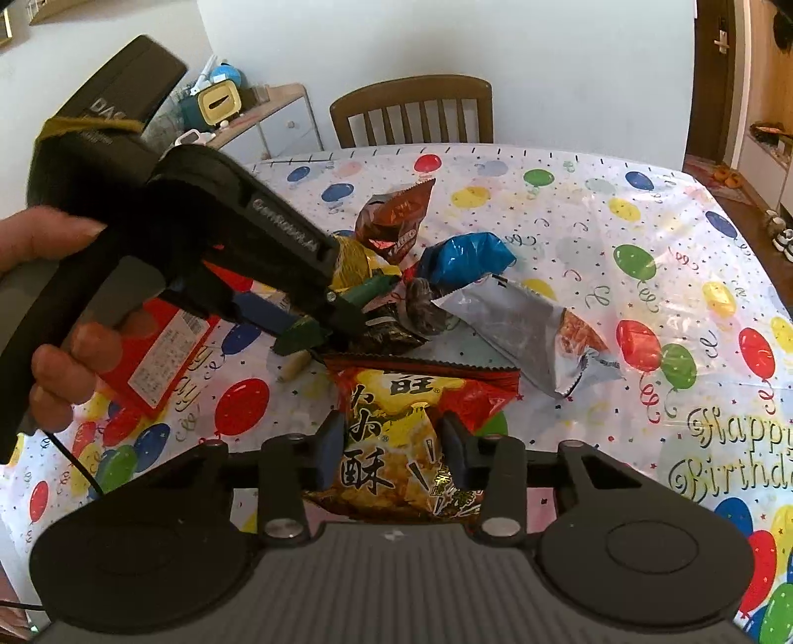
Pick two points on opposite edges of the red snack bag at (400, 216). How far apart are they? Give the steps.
Real size ≈ 4.6 cm
Opposite edges: (367, 203), (420, 224)
Apparent size = √((420 - 367)² + (224 - 203)²) = 57 px
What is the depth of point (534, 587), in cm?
4.1
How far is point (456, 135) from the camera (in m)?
0.945
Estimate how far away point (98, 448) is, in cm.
24.6
